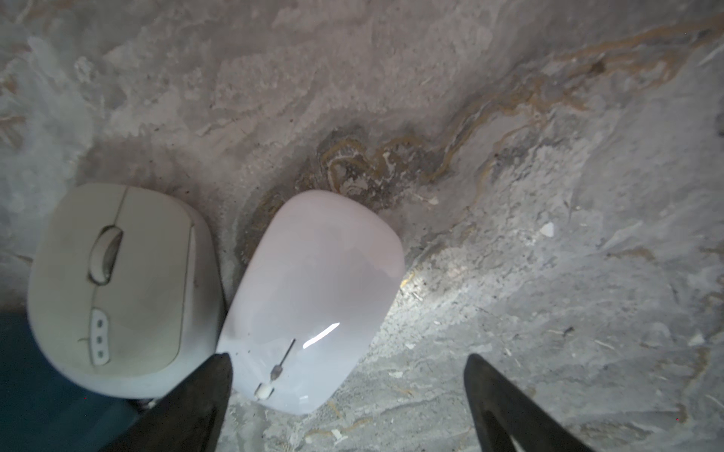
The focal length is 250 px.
If a cursor moved straight across the picture from left to right, would it pass the cream mouse at pixel (x=125, y=281) before the glossy white mouse at pixel (x=317, y=298)? yes
If the cream mouse at pixel (x=125, y=281) were shoved straight toward the glossy white mouse at pixel (x=317, y=298), which way would it slide in the camera's view, right or left? right
